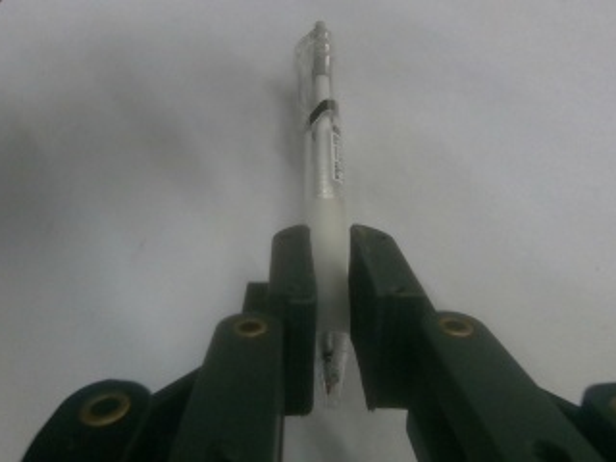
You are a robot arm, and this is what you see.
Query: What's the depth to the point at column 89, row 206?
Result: 5.4 inches
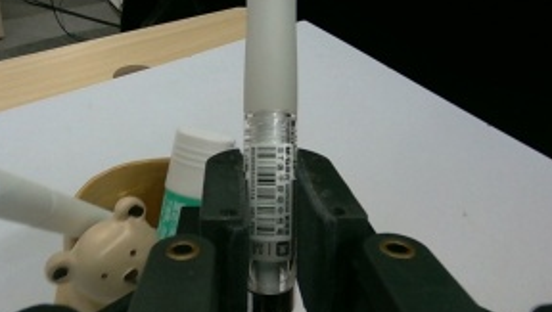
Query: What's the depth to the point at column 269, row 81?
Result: 3.1 inches
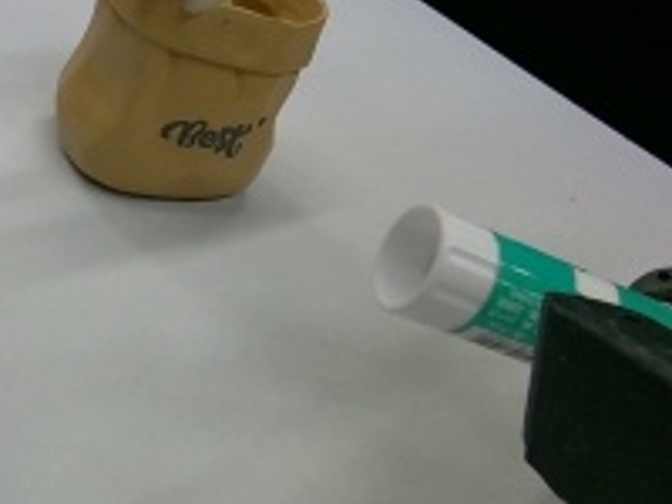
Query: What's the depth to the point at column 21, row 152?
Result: 10.0 inches
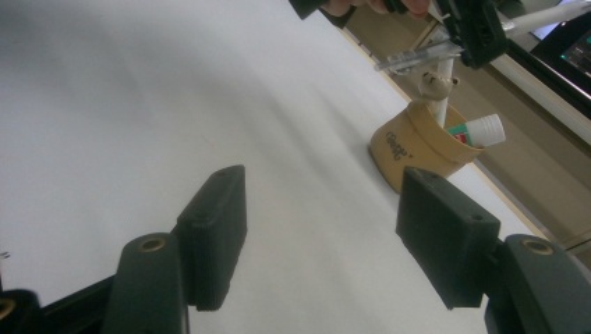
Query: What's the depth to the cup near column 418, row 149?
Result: 10.7 inches
